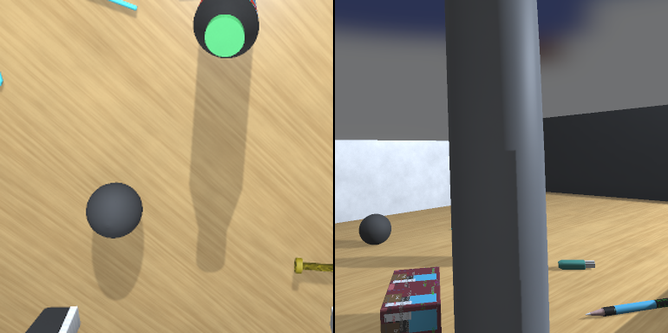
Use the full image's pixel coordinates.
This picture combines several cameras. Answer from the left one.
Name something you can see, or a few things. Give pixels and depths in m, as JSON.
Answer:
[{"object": "bolt", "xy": [314, 267], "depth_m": 0.584}, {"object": "ball", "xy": [114, 210], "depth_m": 0.528}, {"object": "bottle", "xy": [227, 20], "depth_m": 0.341}]

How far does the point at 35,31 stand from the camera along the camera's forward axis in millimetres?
503

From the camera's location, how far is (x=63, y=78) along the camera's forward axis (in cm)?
52.3

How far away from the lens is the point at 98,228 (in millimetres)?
537

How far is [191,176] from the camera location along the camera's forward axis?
0.56 meters

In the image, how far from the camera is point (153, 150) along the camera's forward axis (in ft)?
1.81

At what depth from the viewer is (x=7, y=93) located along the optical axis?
0.54 meters

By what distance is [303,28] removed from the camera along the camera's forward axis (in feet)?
1.50

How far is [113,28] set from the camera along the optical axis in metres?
0.49
